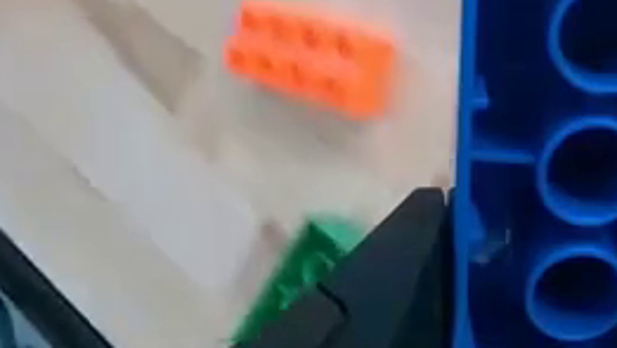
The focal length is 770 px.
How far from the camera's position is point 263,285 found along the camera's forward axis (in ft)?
1.12

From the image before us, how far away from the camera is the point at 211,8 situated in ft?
1.20

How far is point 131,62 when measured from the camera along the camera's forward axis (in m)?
0.39

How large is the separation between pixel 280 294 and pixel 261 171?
54 millimetres

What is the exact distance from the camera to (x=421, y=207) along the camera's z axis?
9.7cm

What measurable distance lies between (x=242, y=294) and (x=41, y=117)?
15.4 cm

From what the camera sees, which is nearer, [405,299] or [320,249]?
[405,299]

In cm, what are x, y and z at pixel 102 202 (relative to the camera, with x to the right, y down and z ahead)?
(-9.4, 1.2, 39.6)

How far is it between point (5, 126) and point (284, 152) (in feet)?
0.58

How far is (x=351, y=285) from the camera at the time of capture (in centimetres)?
7.7

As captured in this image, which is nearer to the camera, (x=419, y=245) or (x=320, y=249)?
(x=419, y=245)

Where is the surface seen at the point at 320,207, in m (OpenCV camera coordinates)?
(0.006, 0.013, 0.326)

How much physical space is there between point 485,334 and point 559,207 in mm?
24

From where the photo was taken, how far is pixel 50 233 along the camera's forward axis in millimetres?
414

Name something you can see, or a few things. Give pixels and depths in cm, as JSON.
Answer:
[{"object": "blue block", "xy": [615, 121], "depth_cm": 8.1}]

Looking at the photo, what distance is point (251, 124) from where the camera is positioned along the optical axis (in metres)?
0.35

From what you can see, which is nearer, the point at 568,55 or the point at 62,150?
the point at 568,55

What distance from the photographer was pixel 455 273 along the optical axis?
95 mm
